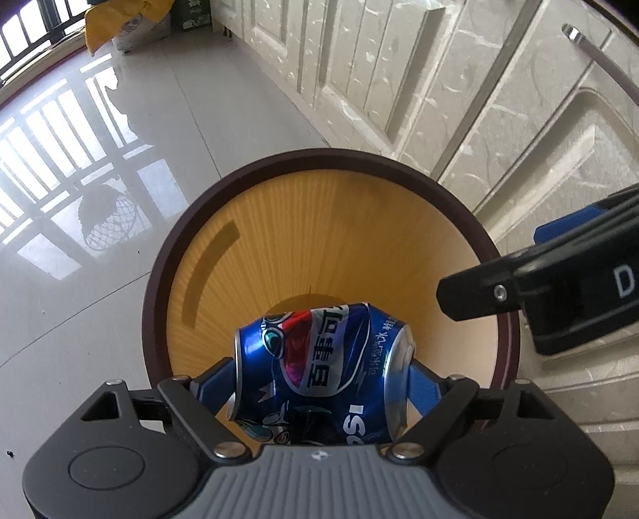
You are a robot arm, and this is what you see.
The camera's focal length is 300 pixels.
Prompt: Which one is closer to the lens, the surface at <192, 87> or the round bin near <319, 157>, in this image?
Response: The round bin near <319, 157>

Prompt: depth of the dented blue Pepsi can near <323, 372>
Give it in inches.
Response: Around 5.2in

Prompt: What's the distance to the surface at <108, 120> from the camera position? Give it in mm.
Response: Around 616mm

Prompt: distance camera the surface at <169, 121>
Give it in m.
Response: Around 0.608m

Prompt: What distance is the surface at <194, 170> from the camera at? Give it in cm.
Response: Around 54.3cm

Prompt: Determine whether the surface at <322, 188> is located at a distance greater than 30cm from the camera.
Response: No

